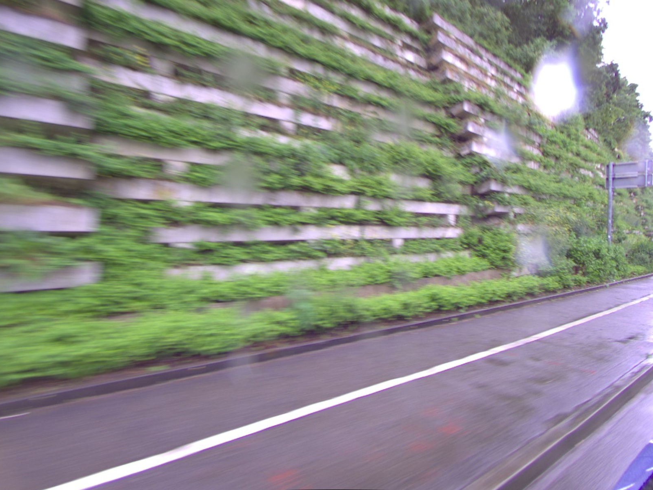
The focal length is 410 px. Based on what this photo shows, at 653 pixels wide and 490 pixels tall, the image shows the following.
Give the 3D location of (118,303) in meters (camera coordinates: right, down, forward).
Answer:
(-2.31, 0.62, 4.57)

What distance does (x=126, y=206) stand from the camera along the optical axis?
5794 millimetres

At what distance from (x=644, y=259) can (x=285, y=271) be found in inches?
862

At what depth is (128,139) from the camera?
223 inches

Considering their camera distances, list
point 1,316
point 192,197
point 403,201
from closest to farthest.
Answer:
point 1,316, point 192,197, point 403,201

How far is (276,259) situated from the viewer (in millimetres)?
6753

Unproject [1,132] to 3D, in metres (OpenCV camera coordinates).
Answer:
(-3.52, -1.17, 4.48)

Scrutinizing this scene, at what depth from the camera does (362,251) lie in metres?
8.02

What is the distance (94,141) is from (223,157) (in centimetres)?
182

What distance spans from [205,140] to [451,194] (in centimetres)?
651

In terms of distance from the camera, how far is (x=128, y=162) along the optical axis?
5523 millimetres

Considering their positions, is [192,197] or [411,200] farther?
[411,200]

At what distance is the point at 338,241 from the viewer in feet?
24.7

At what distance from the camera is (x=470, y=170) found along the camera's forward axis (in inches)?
456

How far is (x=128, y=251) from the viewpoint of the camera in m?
4.87

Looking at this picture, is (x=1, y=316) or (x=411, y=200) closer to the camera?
(x=1, y=316)

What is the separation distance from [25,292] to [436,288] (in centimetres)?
603

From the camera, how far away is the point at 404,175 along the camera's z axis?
9500 millimetres

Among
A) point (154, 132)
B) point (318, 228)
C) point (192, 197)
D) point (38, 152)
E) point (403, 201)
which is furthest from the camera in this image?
point (403, 201)

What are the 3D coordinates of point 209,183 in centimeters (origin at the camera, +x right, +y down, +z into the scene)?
(-178, -90, 620)

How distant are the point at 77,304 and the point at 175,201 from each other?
194 centimetres

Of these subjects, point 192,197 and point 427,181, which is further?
point 427,181

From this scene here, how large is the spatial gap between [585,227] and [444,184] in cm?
818
